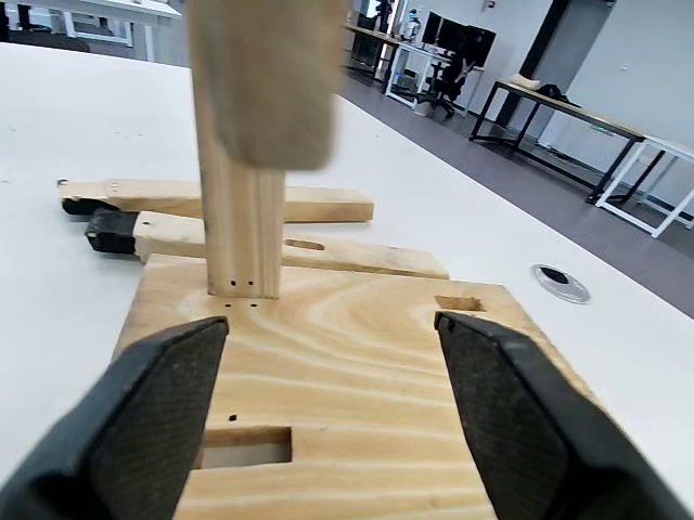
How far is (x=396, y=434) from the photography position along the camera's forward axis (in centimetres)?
14.1

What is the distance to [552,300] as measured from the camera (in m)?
0.287

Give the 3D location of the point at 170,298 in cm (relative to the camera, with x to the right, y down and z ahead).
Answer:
(-9.2, 0.5, 17.8)

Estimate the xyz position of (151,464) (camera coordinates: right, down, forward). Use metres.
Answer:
(-0.036, 0.033, 0.062)

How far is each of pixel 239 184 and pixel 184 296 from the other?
7.4cm

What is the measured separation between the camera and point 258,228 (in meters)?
0.159

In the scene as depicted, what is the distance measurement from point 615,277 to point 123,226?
0.461 meters

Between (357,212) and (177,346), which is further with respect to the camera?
(357,212)

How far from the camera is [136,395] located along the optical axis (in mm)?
59

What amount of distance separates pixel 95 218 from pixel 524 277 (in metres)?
0.341

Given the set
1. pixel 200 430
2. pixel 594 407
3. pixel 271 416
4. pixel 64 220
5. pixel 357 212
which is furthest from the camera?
pixel 357 212

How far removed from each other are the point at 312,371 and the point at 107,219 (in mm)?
168

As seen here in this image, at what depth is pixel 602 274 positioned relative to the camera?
35.3cm

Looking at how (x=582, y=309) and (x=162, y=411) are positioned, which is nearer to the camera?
(x=162, y=411)

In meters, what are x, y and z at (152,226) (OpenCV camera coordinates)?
(-0.121, -0.040, 0.213)

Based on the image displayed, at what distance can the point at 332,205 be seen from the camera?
29.2 cm

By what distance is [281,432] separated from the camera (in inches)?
5.31

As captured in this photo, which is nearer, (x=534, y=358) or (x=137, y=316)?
(x=534, y=358)

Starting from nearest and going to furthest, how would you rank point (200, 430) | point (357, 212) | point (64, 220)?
point (200, 430), point (64, 220), point (357, 212)

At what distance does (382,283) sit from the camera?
0.223 meters

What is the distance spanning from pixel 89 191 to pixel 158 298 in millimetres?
115

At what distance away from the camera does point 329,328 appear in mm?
179

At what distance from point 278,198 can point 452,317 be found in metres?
0.098
